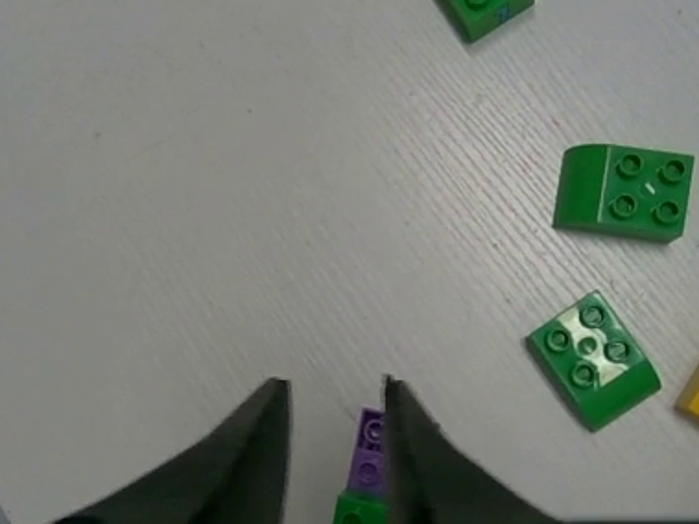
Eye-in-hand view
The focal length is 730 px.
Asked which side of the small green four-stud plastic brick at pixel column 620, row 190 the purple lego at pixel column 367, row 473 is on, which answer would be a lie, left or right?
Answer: right
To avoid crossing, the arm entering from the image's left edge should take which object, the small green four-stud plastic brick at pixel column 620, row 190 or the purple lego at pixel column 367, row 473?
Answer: the purple lego
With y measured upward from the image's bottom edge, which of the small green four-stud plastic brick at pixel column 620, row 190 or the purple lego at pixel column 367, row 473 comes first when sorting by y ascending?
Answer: the purple lego
